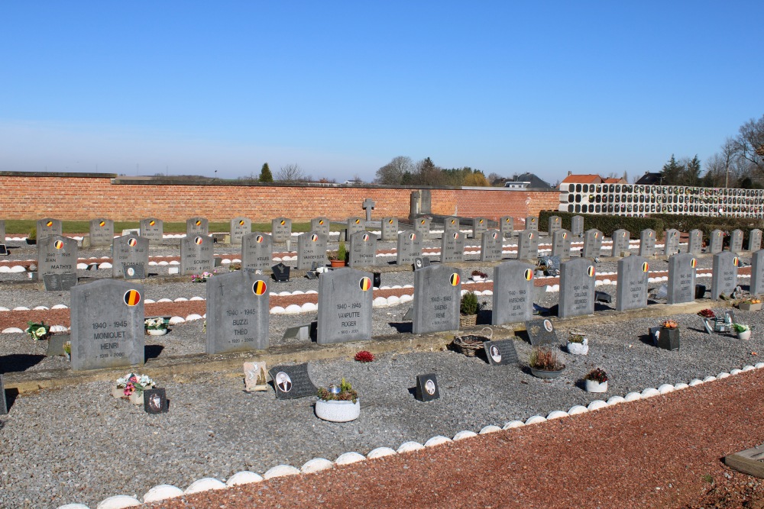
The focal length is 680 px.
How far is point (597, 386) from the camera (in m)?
8.055
